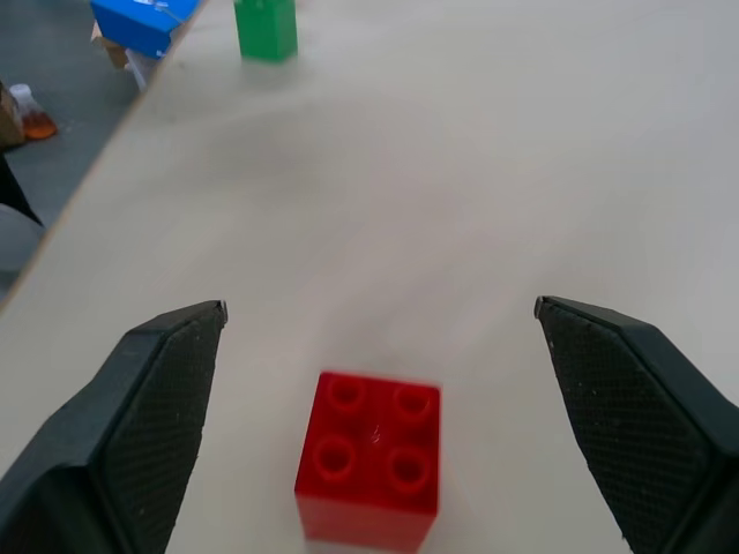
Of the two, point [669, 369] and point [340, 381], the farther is point [340, 381].
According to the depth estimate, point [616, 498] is 7.3 cm from the camera.
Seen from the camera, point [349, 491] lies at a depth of 10.1 cm.
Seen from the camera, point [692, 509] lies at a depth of 5.9 cm.
